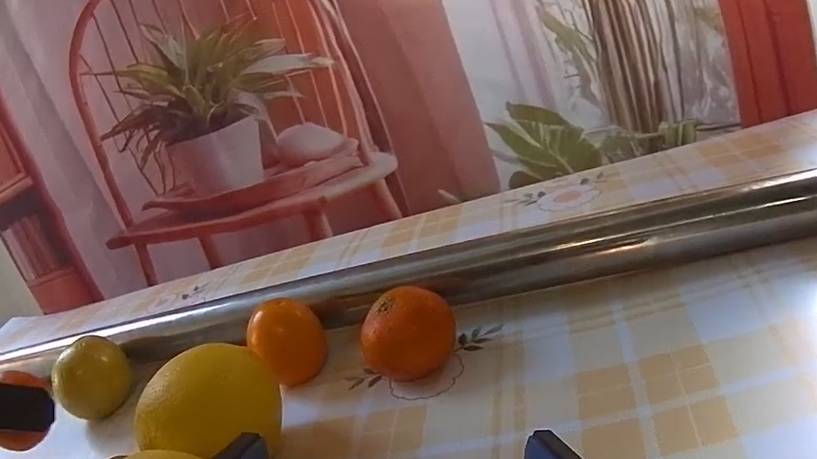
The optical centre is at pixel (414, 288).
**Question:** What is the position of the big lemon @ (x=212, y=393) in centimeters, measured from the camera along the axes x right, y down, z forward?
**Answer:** (-6.7, 3.4, 21.6)

